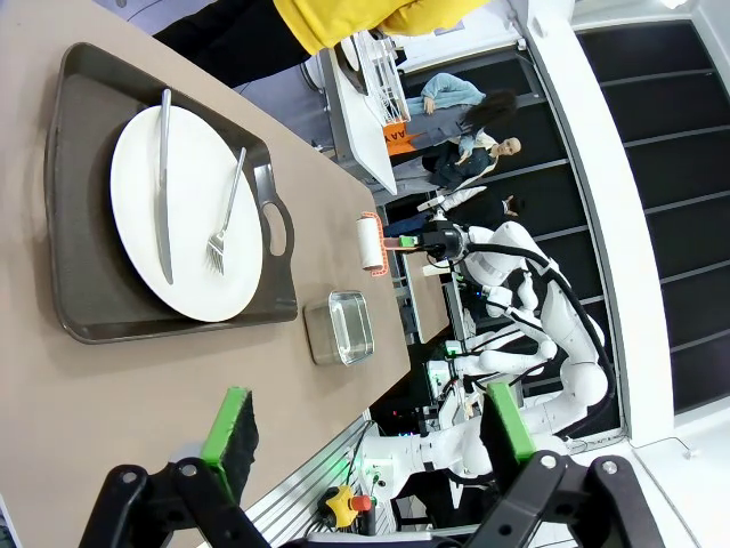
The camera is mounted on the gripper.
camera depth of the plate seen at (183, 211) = 43cm
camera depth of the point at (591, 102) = 392cm
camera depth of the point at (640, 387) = 384cm
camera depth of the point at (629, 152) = 388cm
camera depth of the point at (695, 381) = 372cm
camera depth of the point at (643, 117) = 376cm
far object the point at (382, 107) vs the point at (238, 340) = the point at (382, 107)
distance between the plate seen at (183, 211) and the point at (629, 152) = 491cm
